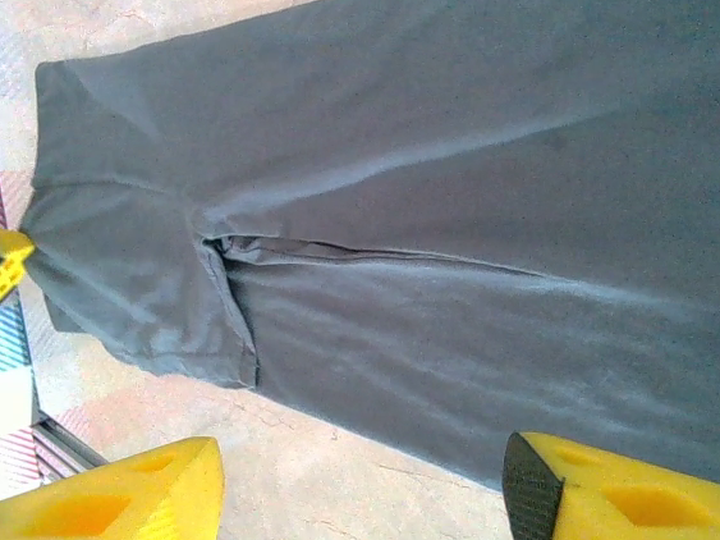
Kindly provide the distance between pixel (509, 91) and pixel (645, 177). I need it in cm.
6.1 cm
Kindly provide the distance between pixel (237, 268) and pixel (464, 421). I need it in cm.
17.5 cm
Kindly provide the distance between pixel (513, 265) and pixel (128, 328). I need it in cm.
33.7 cm
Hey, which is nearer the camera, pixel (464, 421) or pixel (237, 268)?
Pixel (464, 421)
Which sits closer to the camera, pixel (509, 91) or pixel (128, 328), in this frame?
Pixel (509, 91)
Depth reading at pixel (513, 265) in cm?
21.6 cm
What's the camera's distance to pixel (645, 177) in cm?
18.0 cm
